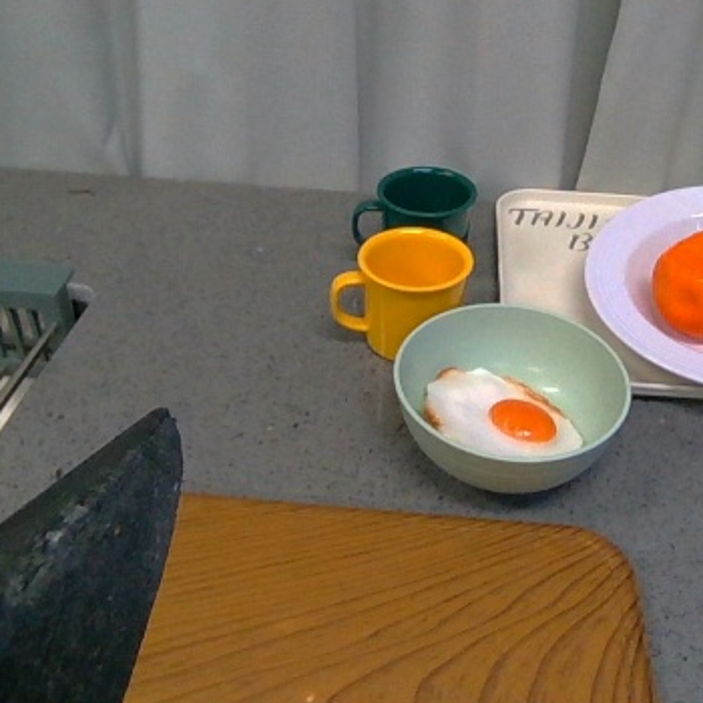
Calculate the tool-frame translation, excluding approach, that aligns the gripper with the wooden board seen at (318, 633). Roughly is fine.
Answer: 6 cm left, 25 cm down
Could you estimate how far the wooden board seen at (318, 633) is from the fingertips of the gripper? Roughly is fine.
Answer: 30 cm
